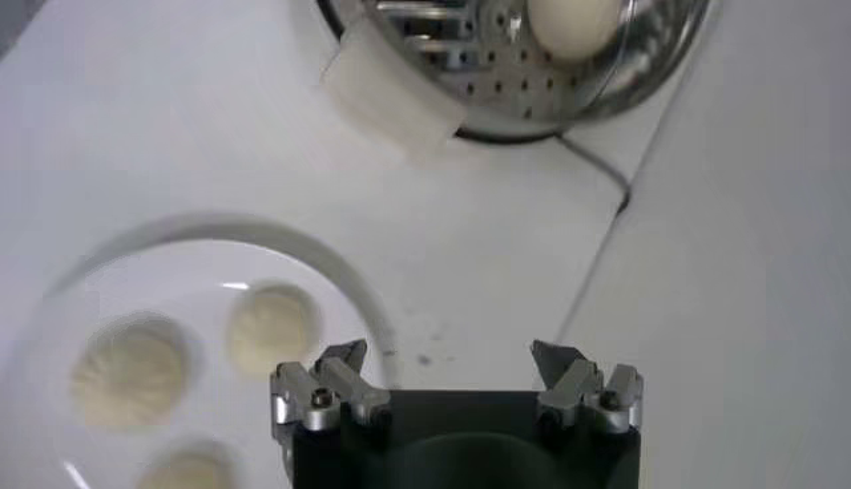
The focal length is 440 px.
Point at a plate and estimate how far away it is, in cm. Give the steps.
Pixel: (184, 282)
Opposite edges: (187, 242), (187, 451)
Size in pixels = 451 - 242 = 209 px
Actual size ≈ 18.6 cm
Distance from the camera = focal length * actual size / size in pixels = 440 * 18.6 / 209 = 39.2 cm
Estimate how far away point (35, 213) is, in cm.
35.0
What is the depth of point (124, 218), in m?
0.370
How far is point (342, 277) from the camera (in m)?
0.431
